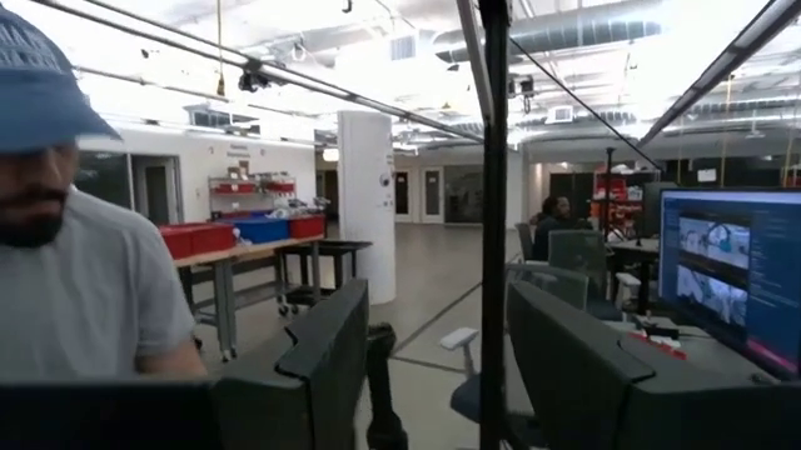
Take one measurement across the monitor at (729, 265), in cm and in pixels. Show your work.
True size ≈ 40.9 cm
Opposite edges: (729, 190), (729, 345)
Size in the image = 345 − 190 = 155 px
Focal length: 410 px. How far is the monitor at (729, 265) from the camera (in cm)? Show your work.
Distance = focal length × true size / size in the image = 410 × 40.9 / 155 = 108.2 cm
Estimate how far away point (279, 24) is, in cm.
395.1
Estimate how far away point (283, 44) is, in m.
4.276
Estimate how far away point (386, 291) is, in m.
5.122
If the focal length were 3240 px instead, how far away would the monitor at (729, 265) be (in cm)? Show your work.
Distance = focal length × true size / size in the image = 3240 × 40.9 / 155 = 854.9 cm
